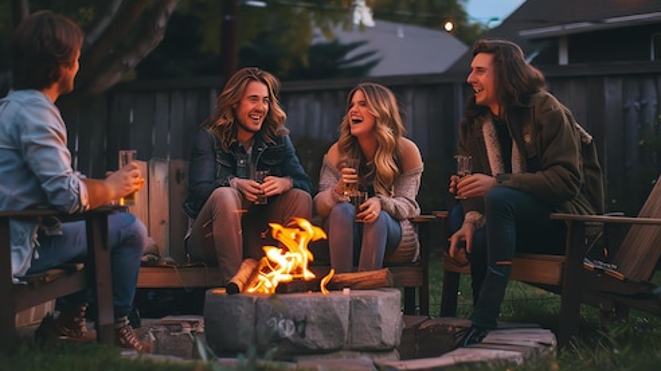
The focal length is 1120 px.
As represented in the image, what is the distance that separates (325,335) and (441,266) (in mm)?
6558

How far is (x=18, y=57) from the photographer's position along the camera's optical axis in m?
4.91

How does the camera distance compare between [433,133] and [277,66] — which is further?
[277,66]

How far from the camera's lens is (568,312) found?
5385 mm

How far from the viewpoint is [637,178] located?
36.5ft

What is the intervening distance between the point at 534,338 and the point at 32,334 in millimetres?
2321

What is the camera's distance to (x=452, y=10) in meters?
51.1

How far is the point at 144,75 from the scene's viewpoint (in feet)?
71.3

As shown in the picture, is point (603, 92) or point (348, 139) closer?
point (348, 139)

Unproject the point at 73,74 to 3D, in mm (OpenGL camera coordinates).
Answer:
(-1154, 497, -4991)

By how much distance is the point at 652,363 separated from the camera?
177 inches

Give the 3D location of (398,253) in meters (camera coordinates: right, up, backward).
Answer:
(0.37, -0.37, -6.12)

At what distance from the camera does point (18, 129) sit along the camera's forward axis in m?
4.79

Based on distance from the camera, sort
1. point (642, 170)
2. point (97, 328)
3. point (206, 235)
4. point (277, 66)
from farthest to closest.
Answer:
point (277, 66) → point (642, 170) → point (206, 235) → point (97, 328)

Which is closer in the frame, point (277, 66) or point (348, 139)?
point (348, 139)

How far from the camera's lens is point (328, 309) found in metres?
4.84

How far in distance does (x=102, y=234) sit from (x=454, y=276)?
231 centimetres

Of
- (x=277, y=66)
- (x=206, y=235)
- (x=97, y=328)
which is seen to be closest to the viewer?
(x=97, y=328)

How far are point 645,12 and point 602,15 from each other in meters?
1.12

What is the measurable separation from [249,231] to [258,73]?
91 centimetres

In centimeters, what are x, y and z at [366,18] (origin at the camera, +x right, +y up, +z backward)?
(60, 282, -1881)

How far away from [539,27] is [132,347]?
44.1ft

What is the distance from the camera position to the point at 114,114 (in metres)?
12.8
